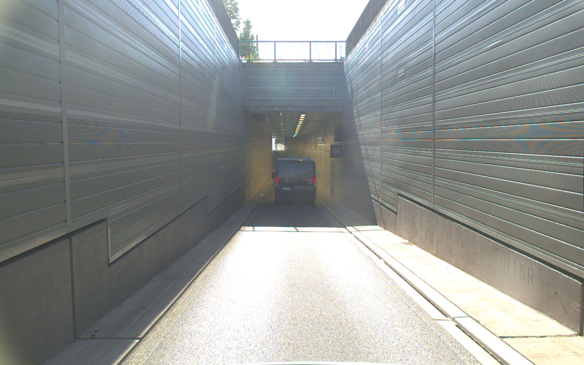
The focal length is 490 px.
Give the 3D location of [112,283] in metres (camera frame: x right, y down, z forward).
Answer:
(-2.05, 1.10, 5.47)

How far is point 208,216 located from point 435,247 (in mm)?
5704

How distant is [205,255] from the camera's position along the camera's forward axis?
914 centimetres

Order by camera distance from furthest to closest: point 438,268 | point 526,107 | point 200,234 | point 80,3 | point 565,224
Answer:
point 200,234 → point 438,268 → point 526,107 → point 565,224 → point 80,3

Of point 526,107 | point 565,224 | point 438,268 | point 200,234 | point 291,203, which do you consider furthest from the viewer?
point 291,203

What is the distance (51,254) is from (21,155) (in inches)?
35.8

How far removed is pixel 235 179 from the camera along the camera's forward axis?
1929 centimetres

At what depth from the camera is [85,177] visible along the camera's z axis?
4.79 m

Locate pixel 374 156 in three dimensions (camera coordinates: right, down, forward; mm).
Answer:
(2505, -717, 15770)

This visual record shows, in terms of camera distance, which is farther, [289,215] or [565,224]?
[289,215]

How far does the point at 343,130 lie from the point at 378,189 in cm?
959

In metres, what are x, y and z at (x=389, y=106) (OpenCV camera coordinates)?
(2.56, -1.91, 13.50)

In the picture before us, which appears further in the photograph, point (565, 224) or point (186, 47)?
point (186, 47)

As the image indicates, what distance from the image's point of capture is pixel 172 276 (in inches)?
288

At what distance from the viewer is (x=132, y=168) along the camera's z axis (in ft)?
20.4

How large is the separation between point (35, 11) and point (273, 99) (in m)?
20.6

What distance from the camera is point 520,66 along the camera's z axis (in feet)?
19.9

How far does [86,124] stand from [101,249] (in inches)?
49.3

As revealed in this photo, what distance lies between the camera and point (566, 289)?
16.7 ft

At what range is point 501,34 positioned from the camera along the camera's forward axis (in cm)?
663

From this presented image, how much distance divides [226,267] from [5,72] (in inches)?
209

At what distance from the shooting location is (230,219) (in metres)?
16.5

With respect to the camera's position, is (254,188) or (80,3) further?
(254,188)
